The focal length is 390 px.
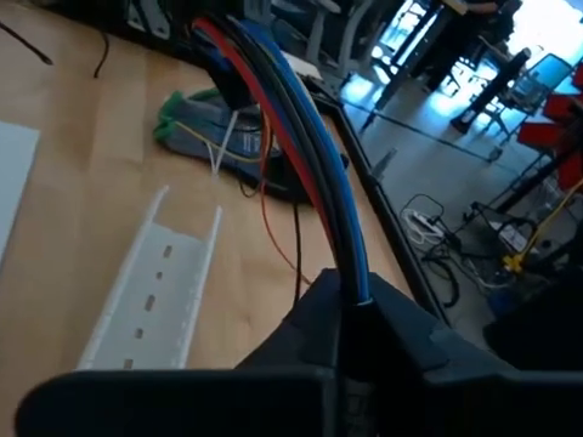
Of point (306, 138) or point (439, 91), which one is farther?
point (439, 91)

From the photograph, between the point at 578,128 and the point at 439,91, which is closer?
the point at 578,128

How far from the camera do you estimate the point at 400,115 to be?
11.342 ft

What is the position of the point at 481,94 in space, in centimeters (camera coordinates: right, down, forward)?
(201.8, -132.0, 405.8)

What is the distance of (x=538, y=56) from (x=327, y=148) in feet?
15.39

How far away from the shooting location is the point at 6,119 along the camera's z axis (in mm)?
336

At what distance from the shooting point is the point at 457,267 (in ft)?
7.25

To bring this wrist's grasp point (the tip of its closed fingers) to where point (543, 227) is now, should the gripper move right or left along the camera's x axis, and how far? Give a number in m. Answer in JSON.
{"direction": "right", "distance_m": 1.445}

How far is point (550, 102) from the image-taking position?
3.33 metres

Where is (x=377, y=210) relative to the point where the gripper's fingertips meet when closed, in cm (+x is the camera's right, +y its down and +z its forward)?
(10.3, -3.0, 43.4)

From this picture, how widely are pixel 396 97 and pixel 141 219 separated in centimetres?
380.2

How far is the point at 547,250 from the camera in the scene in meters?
2.38

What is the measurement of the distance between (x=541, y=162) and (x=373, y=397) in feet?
11.08

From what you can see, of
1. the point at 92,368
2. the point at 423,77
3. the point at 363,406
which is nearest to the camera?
the point at 363,406

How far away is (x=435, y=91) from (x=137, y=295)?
15.943 feet

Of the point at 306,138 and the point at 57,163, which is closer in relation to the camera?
the point at 306,138

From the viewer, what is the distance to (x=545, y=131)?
335.5 centimetres

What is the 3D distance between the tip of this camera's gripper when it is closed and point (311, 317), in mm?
35

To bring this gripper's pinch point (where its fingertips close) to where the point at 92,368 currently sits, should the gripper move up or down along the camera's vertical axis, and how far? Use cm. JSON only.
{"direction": "down", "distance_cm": 7.3}

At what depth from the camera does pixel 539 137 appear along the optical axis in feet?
11.16

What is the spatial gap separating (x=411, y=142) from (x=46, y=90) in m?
3.11

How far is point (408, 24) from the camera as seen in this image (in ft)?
10.49

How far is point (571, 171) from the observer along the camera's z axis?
8.492 feet

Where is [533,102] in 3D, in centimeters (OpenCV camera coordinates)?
(243.3, -116.4, 379.9)

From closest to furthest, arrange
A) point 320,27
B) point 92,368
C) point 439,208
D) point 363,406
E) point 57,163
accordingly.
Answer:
1. point 363,406
2. point 92,368
3. point 57,163
4. point 320,27
5. point 439,208

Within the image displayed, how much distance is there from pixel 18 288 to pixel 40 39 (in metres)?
0.30

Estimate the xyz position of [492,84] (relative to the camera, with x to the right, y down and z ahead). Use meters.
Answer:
(2.098, -1.400, 3.979)
